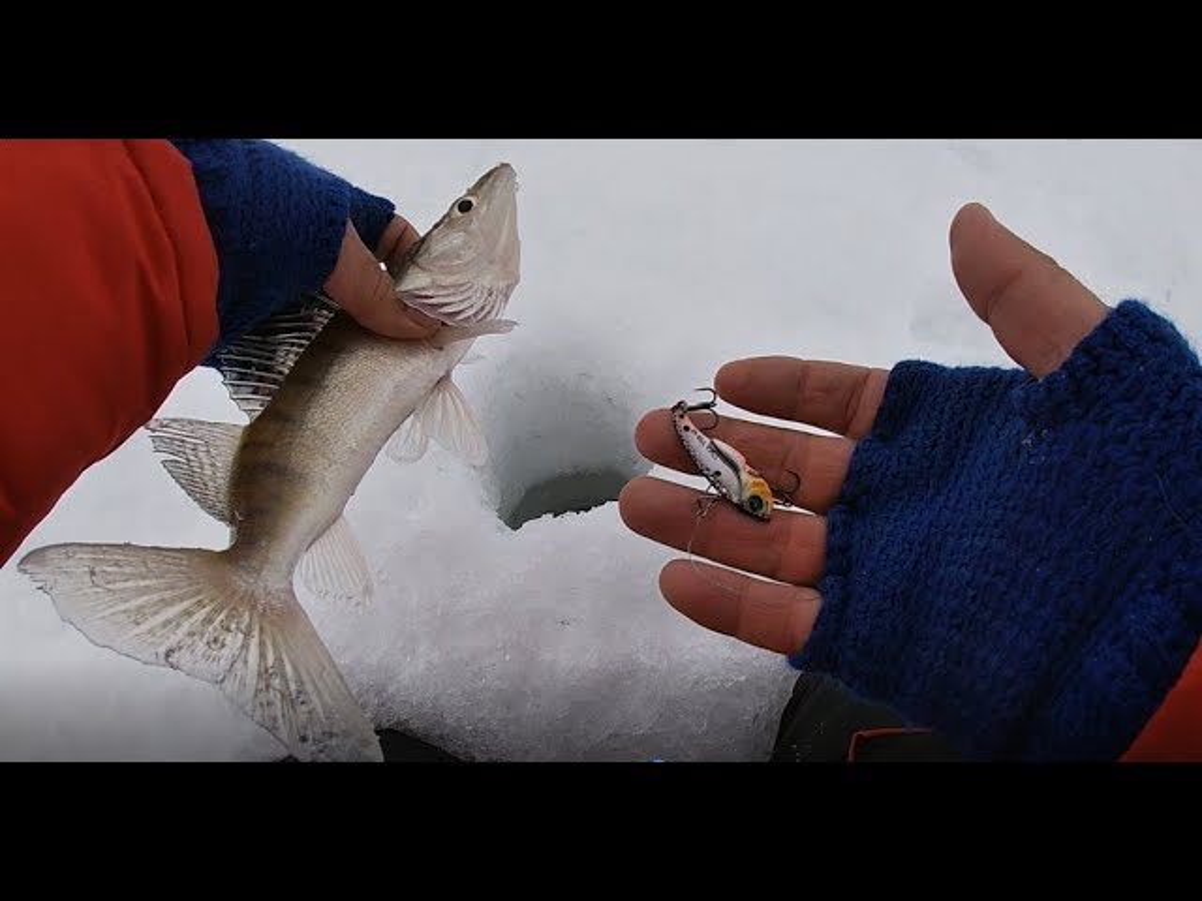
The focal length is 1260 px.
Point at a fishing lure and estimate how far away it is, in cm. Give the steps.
Position in the image: (725, 464)
Edge pixels: (675, 406), (770, 515)
Size in pixels = sqrt((770 - 675)^2 + (515 - 406)^2) = 145 px
True size: about 4.6 cm
Distance from the camera = focal length * true size / size in pixels = 1260 * 4.6 / 145 = 40.0 cm
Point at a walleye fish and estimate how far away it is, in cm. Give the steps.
Position in the image: (301, 485)
Edge pixels: (177, 665), (509, 169)
Size in pixels = sqrt((509 - 177)^2 + (665 - 169)^2) = 597 px
True size: about 19.1 cm
Distance from the camera = focal length * true size / size in pixels = 1260 * 19.1 / 597 = 40.3 cm
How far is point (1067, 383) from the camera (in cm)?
35.4
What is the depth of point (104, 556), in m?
0.37
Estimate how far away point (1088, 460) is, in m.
0.35
